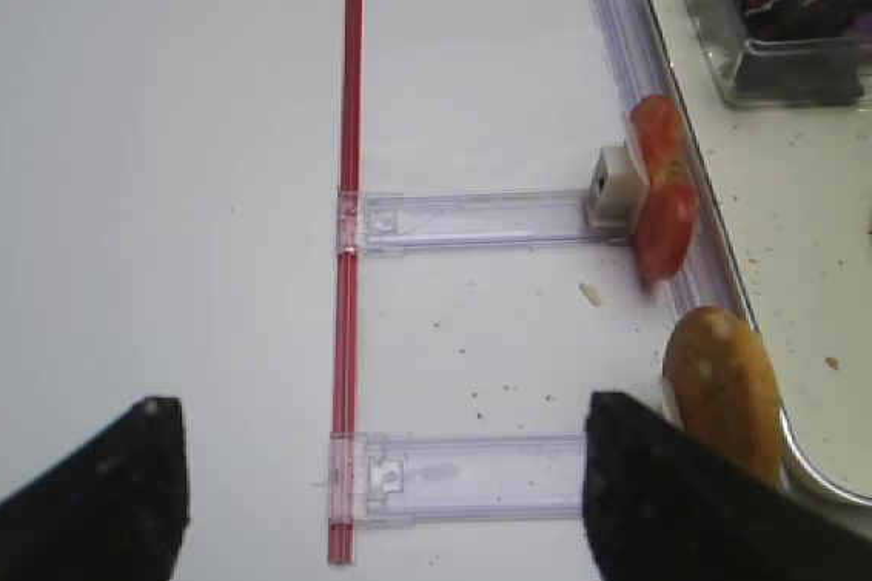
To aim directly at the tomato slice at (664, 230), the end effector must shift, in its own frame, down.
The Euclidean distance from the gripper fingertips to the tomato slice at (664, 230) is 25.7 centimeters.
